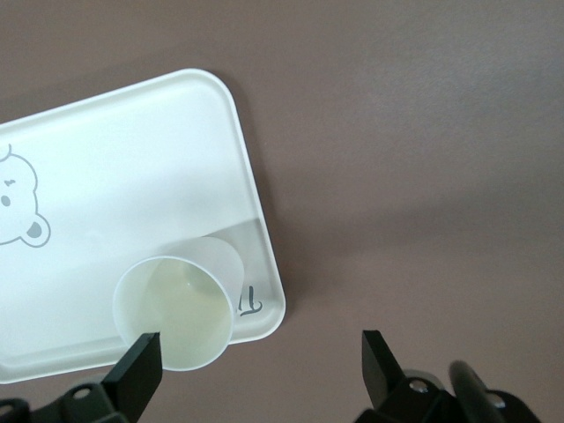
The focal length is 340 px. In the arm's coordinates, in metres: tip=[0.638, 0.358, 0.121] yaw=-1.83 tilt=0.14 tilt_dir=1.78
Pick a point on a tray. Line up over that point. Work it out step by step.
Tray: at (118, 175)
Where the gripper would land: (287, 259)
Offset right in the picture ≈ -0.139 m
Offset up in the picture ≈ 0.070 m
Picture right, in the arm's axes = (cos(yaw), sin(yaw)) = (cos(-1.83), sin(-1.83)) = (-0.256, -0.967)
Picture up, in the arm's axes = (-sin(yaw), cos(yaw)) = (0.967, -0.256)
Move = offset right × picture right + offset up × picture up = -0.139 × (-0.256, -0.967) + 0.070 × (0.967, -0.256) = (0.103, 0.116) m
Goal = tip + move = (0.638, 0.358) + (0.103, 0.116) = (0.741, 0.474) m
Length of the move = √(0.103² + 0.116²) = 0.155 m
Lined up to begin with (within 0.02 m)? 0.155 ≥ 0.02, so no
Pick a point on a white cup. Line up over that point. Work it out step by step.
White cup: at (182, 294)
Where the gripper would land: (287, 259)
Offset right in the picture ≈ -0.090 m
Offset up in the picture ≈ -0.032 m
Picture right, in the arm's axes = (cos(yaw), sin(yaw)) = (cos(-1.83), sin(-1.83)) = (-0.256, -0.967)
Picture up, in the arm's axes = (-sin(yaw), cos(yaw)) = (0.967, -0.256)
Move = offset right × picture right + offset up × picture up = -0.090 × (-0.256, -0.967) + (-0.032) × (0.967, -0.256) = (-0.008, 0.095) m
Goal = tip + move = (0.638, 0.358) + (-0.008, 0.095) = (0.630, 0.453) m
Length of the move = √((-0.008)² + 0.095²) = 0.095 m
Lined up to begin with (within 0.02 m)? 0.095 ≥ 0.02, so no
